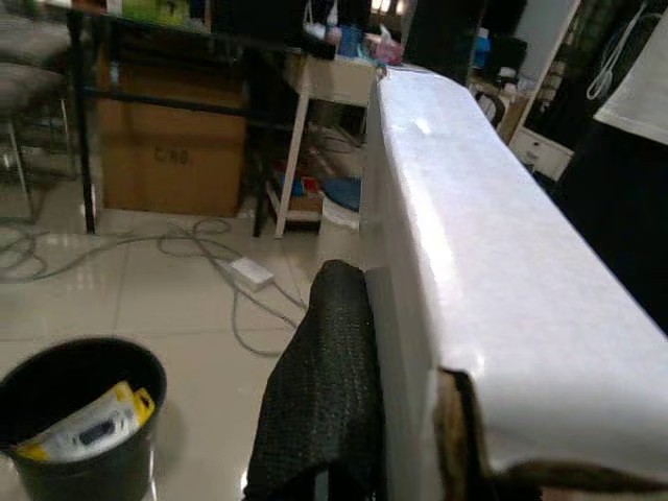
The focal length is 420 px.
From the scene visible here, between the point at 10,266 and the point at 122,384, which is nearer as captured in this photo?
the point at 122,384

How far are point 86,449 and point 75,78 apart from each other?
0.981m

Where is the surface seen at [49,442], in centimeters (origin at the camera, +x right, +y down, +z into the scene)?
(-47.4, 32.5, 70.3)

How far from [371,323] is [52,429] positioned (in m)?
0.841

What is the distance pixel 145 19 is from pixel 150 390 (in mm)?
983

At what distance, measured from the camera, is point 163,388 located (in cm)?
71.8

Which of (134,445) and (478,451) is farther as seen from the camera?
(134,445)

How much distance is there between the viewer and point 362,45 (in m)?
1.429

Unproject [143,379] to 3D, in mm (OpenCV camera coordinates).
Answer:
(-359, 249, 795)

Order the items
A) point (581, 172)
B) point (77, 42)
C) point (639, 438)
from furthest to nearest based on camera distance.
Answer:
point (77, 42) > point (581, 172) > point (639, 438)

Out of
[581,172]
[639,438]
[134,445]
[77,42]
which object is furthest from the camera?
[77,42]

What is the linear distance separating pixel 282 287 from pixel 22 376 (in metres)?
0.784

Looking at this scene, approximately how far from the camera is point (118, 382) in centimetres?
81.8

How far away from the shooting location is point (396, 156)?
65 millimetres

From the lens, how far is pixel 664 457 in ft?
0.164

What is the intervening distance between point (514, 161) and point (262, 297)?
130.2 centimetres

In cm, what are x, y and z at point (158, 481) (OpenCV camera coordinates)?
(-34.6, 46.3, 83.0)

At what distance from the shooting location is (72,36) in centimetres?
112.0

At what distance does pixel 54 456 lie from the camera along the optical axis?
71.3cm

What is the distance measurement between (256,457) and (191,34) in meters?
1.363

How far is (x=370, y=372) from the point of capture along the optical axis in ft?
0.207

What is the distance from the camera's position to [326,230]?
1471 millimetres

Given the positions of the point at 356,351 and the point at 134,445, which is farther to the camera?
the point at 134,445
